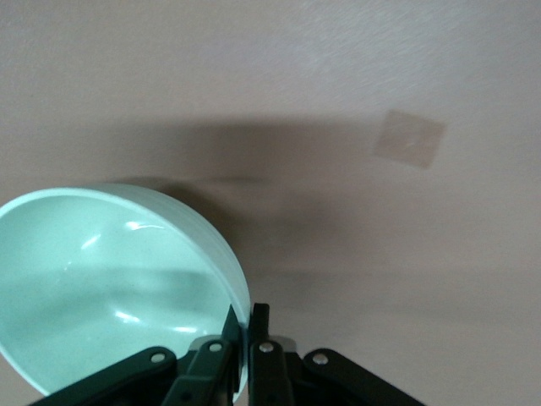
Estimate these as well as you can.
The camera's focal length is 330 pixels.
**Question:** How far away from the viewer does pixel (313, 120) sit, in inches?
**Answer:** 7 inches

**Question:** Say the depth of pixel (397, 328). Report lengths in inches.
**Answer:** 8 inches

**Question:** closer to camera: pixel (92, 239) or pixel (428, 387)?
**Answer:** pixel (92, 239)

